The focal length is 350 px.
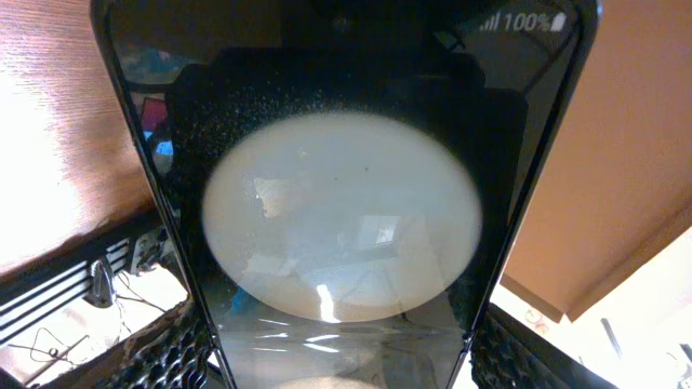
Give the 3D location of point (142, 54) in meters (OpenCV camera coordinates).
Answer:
(-0.032, -0.022, 0.054)

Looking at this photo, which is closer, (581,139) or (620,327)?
(581,139)

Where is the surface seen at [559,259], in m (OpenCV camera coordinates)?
(0.500, 0.151, 0.819)

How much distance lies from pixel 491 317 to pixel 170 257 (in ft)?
1.485

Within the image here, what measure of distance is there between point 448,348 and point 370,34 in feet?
0.263

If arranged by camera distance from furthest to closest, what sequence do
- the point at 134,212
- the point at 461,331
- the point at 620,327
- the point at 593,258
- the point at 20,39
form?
the point at 620,327
the point at 593,258
the point at 134,212
the point at 20,39
the point at 461,331

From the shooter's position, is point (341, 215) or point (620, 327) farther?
point (620, 327)

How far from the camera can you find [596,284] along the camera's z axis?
80.8 centimetres

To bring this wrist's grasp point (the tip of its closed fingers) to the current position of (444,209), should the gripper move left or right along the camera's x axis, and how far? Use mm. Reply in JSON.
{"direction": "right", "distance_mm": 20}

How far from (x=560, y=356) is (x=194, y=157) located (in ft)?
0.254

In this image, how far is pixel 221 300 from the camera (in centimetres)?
8.4

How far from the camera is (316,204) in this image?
6.9 cm

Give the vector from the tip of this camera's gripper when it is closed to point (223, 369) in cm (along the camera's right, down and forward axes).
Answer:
(-3.4, 1.6, 0.5)

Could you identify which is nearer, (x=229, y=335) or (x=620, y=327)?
(x=229, y=335)

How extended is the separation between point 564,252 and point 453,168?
901mm

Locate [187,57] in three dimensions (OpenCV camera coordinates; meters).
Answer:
(-0.025, -0.022, 0.055)

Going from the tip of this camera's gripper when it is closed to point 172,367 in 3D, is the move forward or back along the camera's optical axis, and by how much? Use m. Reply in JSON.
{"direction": "back", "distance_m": 0.021}

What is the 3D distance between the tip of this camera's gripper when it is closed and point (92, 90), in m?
0.280

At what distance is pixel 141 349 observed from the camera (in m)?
0.065

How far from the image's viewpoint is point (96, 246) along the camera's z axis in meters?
0.358

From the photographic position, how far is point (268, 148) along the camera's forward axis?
2.47 inches

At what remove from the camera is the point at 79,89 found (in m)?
0.255

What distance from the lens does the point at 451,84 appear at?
5.6cm

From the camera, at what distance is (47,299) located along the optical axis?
325mm

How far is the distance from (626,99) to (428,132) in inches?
33.04

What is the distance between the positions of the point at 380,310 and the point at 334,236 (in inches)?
1.00

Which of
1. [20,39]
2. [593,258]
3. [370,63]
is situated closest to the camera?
[370,63]
